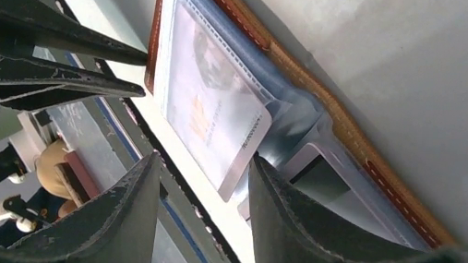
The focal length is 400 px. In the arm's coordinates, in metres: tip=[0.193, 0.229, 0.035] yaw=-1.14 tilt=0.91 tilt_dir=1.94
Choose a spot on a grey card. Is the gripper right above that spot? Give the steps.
Grey card: at (316, 167)
Going straight down, the gripper lands at: (229, 145)
Gap right in the picture: about 0.035 m
Gap up in the picture: about 0.023 m (measured in the arm's xy plane; from this camera angle, the point appears below the landing spot)
Picture right, in the arm's axes = (cos(yaw), sin(yaw)) = (cos(-1.14), sin(-1.14)) = (0.418, -0.909)
Picture up, in the arm's axes = (-sin(yaw), cos(yaw)) = (0.909, 0.418)
Move = gap right * picture right + gap up * picture up = 0.035 * (0.418, -0.909) + 0.023 * (0.909, 0.418) = (0.036, -0.022) m
Target = tip + move = (0.193, 0.229) + (0.036, -0.022) = (0.229, 0.207) m
Distance to move = sqrt(0.036^2 + (-0.022)^2) = 0.042 m
Lined up (within 0.02 m)? 0.042 >= 0.02, so no
